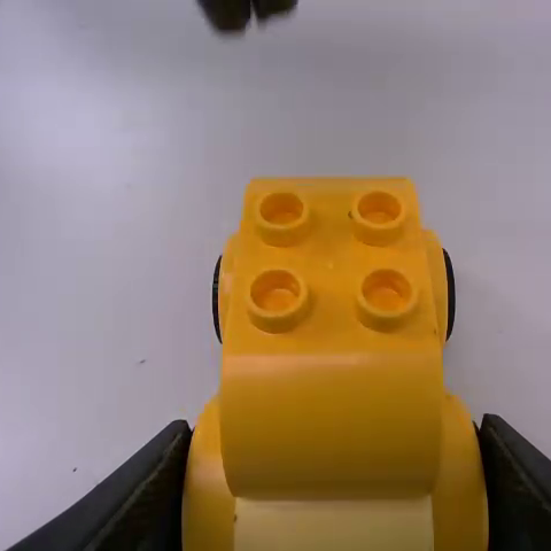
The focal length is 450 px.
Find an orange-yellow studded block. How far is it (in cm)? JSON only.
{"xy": [334, 286], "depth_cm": 7.9}
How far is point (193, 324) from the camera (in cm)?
13.5
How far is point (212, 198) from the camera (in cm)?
16.6
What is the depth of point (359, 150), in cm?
17.7
